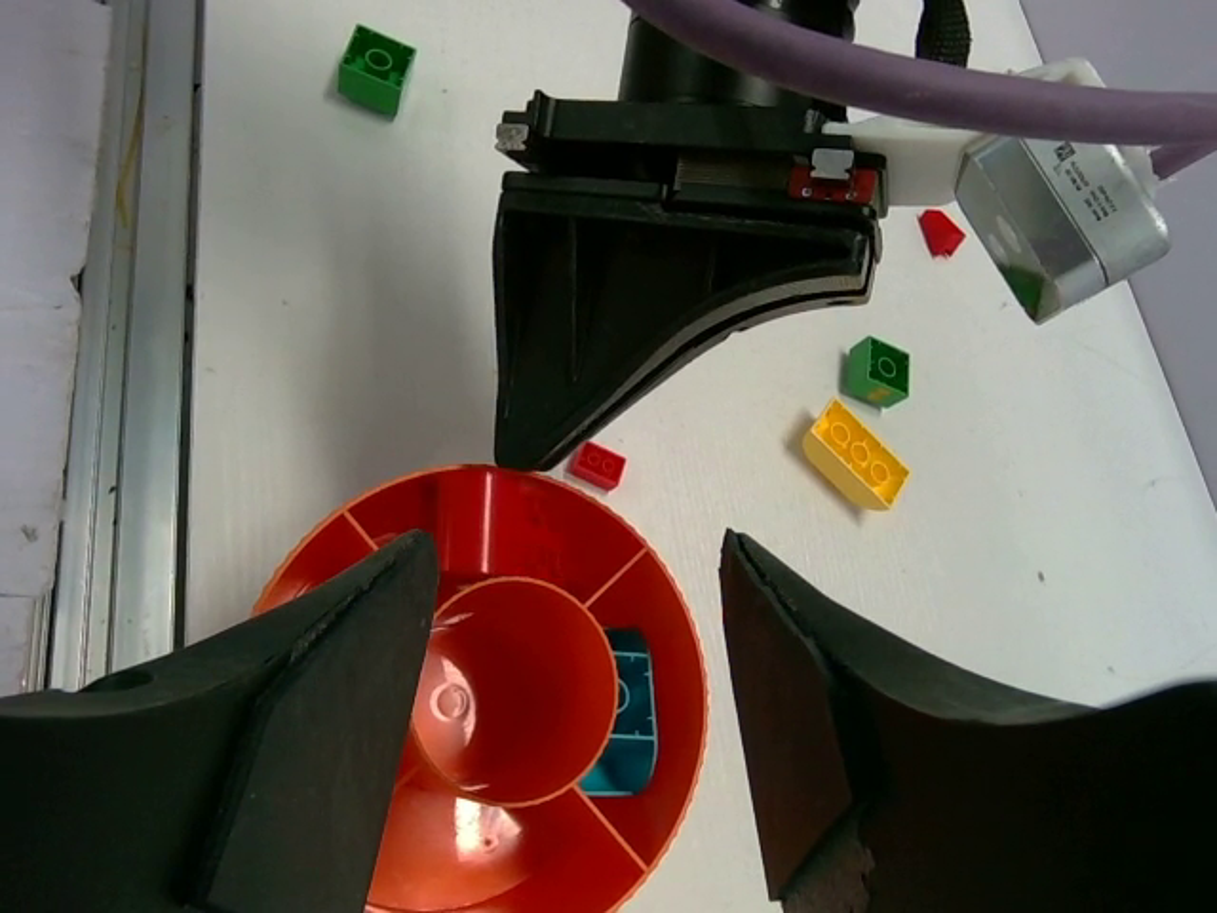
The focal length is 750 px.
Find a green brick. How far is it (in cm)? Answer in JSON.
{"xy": [373, 71], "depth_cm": 37.9}
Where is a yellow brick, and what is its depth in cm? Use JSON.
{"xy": [843, 447], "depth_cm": 42.4}
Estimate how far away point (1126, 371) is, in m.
0.59
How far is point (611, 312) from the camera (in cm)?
21.0
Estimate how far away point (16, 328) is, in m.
0.29
